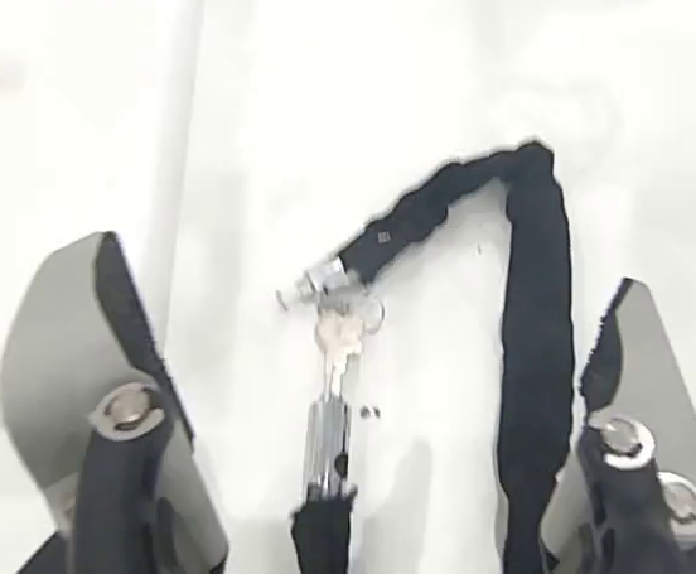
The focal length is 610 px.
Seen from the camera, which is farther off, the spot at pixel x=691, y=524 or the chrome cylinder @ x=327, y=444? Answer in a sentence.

In terms of distance to the camera, between the spot at pixel x=691, y=524 and the chrome cylinder @ x=327, y=444 the larger belongs to the chrome cylinder @ x=327, y=444.

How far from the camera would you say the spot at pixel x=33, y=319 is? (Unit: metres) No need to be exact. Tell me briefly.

The spot at pixel x=33, y=319 sits 0.10 m from the camera.

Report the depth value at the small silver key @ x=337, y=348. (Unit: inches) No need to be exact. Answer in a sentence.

In this image, the depth of the small silver key @ x=337, y=348 is roughly 11 in.

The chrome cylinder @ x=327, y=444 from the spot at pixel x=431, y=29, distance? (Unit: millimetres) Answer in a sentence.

From the chrome cylinder @ x=327, y=444 to the spot at pixel x=431, y=29 it is 269 mm.

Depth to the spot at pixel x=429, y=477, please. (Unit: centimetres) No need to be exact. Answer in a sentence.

The estimated depth of the spot at pixel x=429, y=477 from the camera is 27 cm.

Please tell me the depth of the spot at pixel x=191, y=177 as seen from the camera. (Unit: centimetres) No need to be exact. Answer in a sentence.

The spot at pixel x=191, y=177 lies at roughly 32 cm from the camera.

